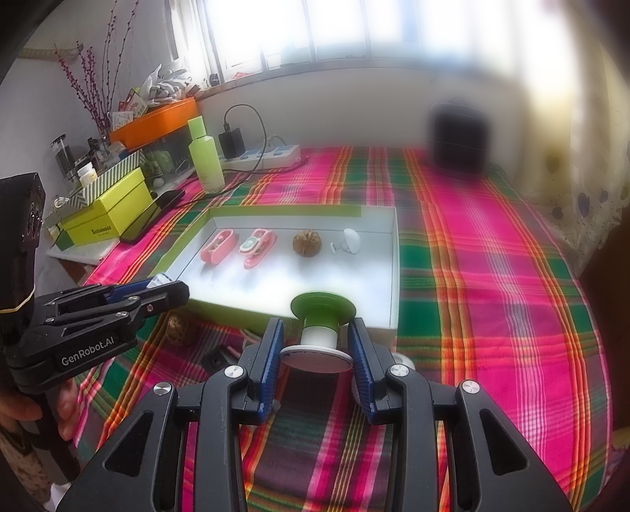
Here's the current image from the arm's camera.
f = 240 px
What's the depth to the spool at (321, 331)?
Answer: Approximately 108 mm.
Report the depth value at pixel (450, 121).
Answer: Approximately 295 mm.
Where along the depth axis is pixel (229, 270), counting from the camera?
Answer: Approximately 258 mm.
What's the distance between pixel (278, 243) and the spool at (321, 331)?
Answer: Approximately 186 mm.
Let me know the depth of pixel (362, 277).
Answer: Approximately 224 mm.
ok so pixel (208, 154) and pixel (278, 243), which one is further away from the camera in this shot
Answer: Pixel (208, 154).
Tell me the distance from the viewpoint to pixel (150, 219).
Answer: Approximately 377 mm.
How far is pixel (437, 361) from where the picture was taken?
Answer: Approximately 154 mm.
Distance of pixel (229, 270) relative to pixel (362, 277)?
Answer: Approximately 143 mm.
